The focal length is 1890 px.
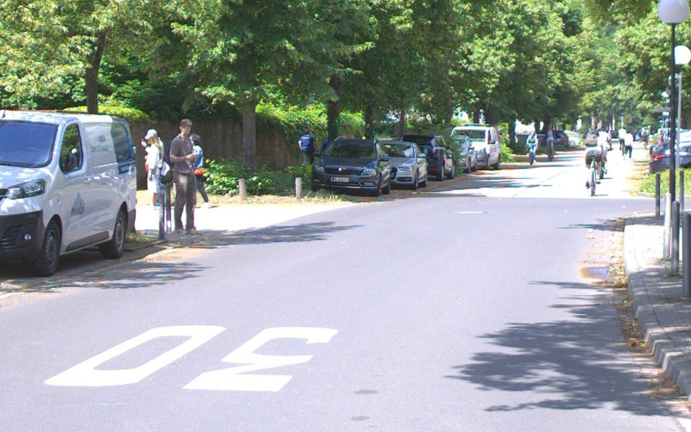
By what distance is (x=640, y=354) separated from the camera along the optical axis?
45.2ft

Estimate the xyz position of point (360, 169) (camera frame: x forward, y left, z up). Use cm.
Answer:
(4840, -38, 119)

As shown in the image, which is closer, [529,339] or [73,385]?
[73,385]

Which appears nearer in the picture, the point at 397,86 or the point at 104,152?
the point at 104,152

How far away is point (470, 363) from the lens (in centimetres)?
1309

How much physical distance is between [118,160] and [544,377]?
12444 mm

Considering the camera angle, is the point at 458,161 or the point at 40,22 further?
the point at 458,161

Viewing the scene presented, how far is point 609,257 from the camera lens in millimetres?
24706

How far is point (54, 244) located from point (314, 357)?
8.96 meters

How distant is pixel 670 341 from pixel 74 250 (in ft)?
32.6

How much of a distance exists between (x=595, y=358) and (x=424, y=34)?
1716 inches

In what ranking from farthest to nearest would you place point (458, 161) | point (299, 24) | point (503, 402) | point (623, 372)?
point (458, 161) > point (299, 24) > point (623, 372) > point (503, 402)

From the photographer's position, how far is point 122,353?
13.3 metres

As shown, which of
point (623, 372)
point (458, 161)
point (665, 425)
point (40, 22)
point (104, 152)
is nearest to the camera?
point (665, 425)

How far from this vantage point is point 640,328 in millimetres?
15554

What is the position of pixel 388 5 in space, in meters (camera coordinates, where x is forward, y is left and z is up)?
(51.78, -1.18, 5.75)

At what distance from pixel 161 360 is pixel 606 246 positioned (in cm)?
1480

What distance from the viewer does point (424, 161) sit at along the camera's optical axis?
55.9 m

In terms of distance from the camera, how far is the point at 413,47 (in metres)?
55.2

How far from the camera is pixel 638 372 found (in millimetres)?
12660

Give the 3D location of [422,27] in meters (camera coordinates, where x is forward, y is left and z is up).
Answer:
(52.14, -2.13, 5.19)

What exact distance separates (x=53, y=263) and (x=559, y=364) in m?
10.0

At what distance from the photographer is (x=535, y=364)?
1301cm
